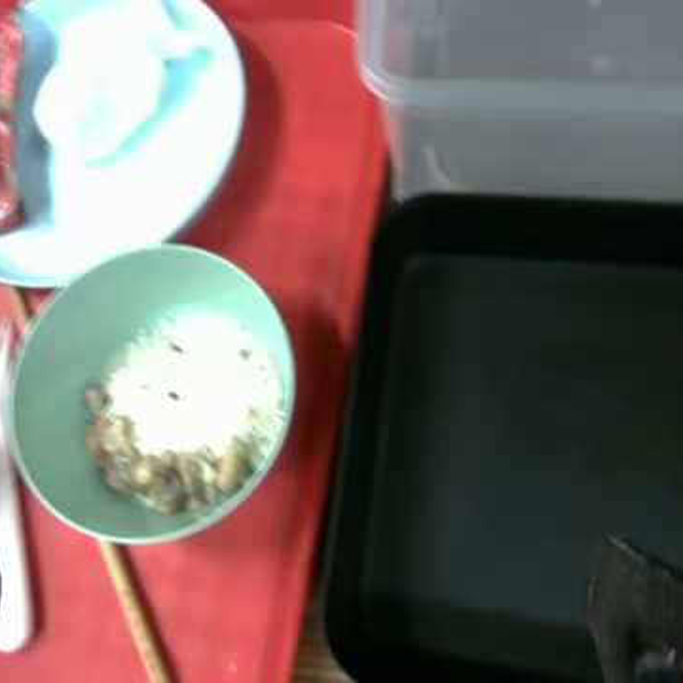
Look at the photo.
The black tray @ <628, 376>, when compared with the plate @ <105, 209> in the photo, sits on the right.
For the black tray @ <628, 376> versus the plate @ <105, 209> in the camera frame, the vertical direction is down.
